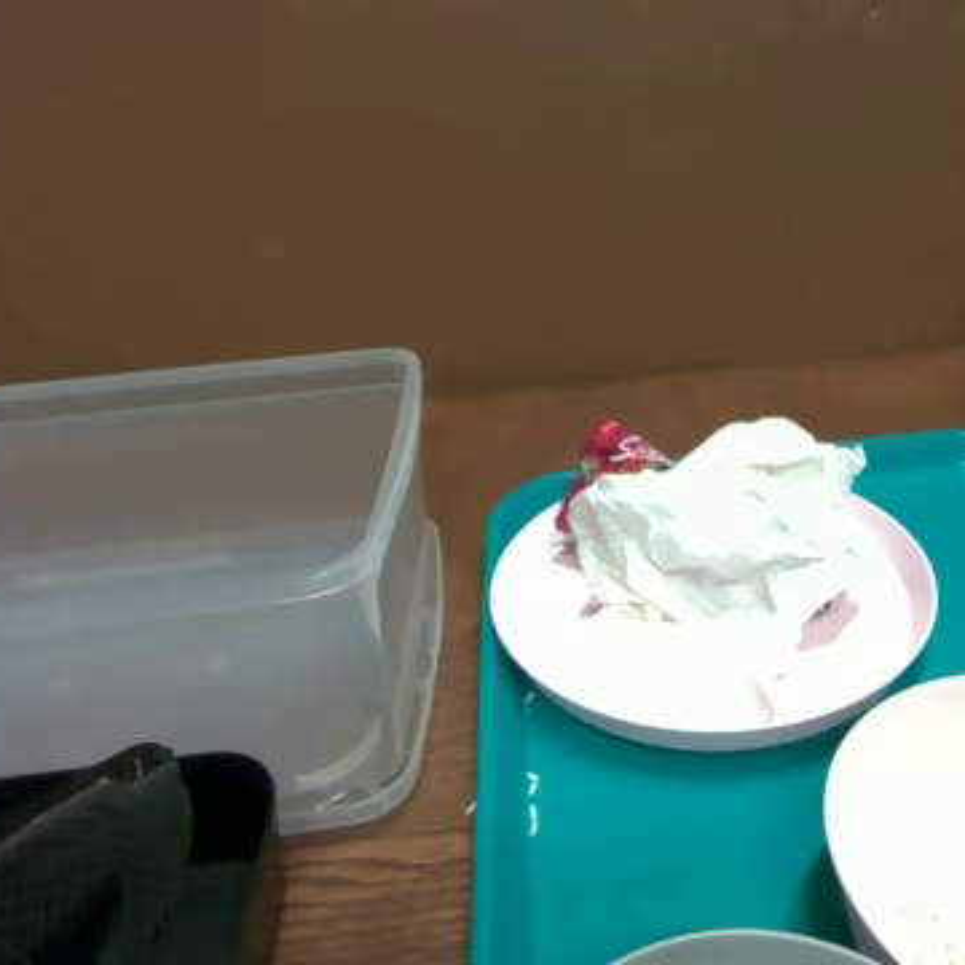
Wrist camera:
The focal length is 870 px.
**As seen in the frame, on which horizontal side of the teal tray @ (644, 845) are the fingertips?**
Left.

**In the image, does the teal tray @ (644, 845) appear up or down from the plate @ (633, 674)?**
Down.

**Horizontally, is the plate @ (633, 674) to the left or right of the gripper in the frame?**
Right.

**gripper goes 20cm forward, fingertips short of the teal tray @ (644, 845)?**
No.

